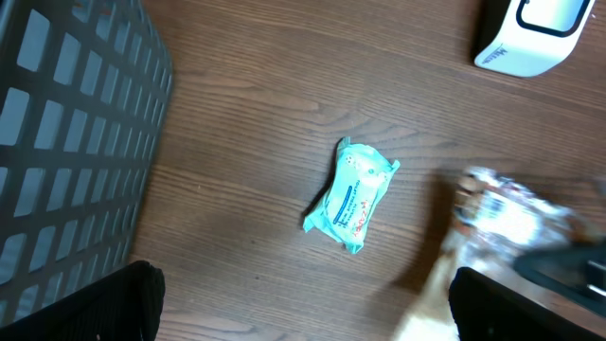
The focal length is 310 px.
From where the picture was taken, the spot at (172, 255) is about 37.1 centimetres away.
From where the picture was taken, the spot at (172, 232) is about 37.2 centimetres away.
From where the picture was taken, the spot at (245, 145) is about 38.0 centimetres away.
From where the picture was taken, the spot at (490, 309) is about 7.7 centimetres away.
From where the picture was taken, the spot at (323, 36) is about 39.1 centimetres away.
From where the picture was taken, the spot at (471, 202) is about 33.8 centimetres away.
